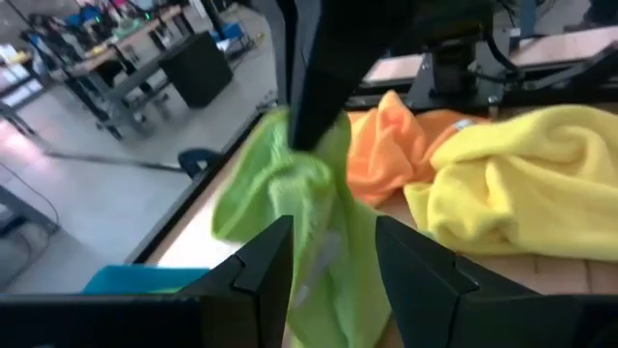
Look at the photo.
What is the Euclidean distance from the gripper fingertips to the cloth at (519, 197)? Round it.
0.25 metres.
